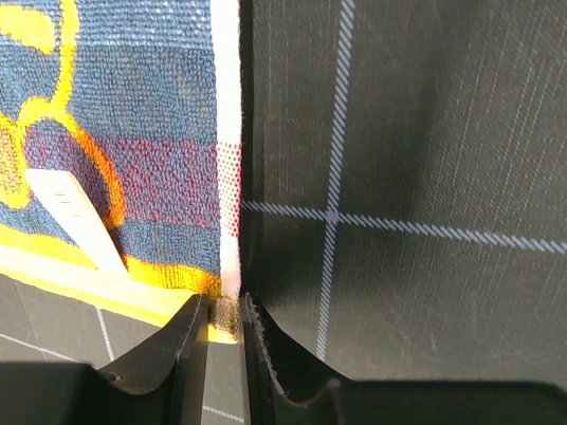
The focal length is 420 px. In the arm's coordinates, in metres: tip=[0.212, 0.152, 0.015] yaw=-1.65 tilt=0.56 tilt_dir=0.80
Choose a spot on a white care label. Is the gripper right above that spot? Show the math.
White care label: pixel (57, 189)
Spot straight below the gripper: (222, 303)
Offset right in the image ≈ -0.062 m
Offset up in the image ≈ 0.035 m
Image right, in the arm's axes = (cos(yaw), sin(yaw)) = (cos(-1.65), sin(-1.65)) = (-0.079, -0.997)
Image up, in the arm's axes = (-sin(yaw), cos(yaw)) = (0.997, -0.079)
Move = offset right × image right + offset up × image up = -0.062 × (-0.079, -0.997) + 0.035 × (0.997, -0.079) = (0.040, 0.059) m
New position = tip + move = (0.212, 0.152) + (0.040, 0.059) = (0.252, 0.211) m
Distance to move = √(0.040² + 0.059²) = 0.071 m
Lined up (within 0.02 m)? 0.071 ≥ 0.02, so no
